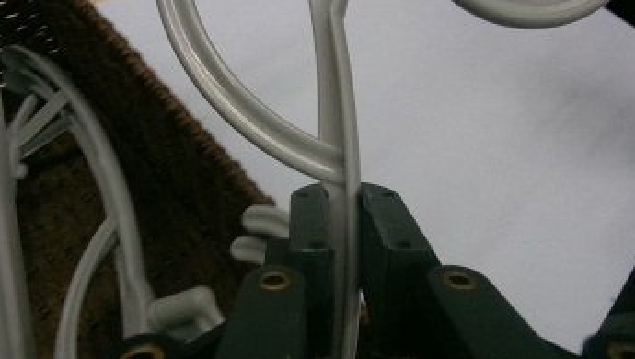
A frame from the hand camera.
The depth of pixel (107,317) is 234 mm.
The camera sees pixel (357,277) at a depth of 91 mm.
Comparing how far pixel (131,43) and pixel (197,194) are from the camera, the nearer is pixel (197,194).
